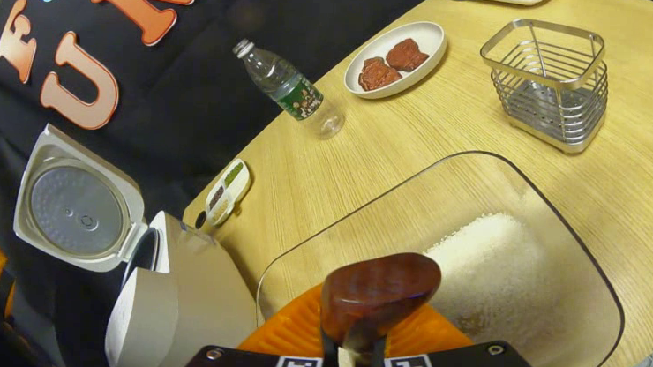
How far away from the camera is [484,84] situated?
0.998ft

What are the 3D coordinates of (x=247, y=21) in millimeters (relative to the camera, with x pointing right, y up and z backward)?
(-211, 450, -579)

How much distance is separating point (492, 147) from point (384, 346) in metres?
0.26

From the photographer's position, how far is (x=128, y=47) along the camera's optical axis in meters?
0.53

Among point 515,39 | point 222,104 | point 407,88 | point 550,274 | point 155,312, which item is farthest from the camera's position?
point 222,104

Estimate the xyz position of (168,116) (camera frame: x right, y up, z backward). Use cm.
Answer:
(-48.2, 21.2, -73.7)

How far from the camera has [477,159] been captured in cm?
25.9

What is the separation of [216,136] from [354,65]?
51.8cm

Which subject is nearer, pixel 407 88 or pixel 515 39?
pixel 515 39

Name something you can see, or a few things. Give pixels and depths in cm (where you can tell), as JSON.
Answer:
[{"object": "clear glass tray", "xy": [569, 248]}, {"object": "wire chopstick holder", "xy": [548, 83]}, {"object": "wooden spoon", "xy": [377, 292]}, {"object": "rice cooker", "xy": [172, 301], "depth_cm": 20.8}]

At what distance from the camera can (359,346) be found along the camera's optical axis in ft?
0.27

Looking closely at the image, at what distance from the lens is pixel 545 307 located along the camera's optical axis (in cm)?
13.8

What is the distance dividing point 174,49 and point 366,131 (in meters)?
0.58

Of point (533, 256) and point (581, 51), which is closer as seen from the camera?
point (533, 256)

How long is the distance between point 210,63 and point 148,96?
0.23m

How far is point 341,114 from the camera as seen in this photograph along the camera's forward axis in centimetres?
47.9

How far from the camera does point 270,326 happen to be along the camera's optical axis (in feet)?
0.31

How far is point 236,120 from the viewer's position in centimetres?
80.2
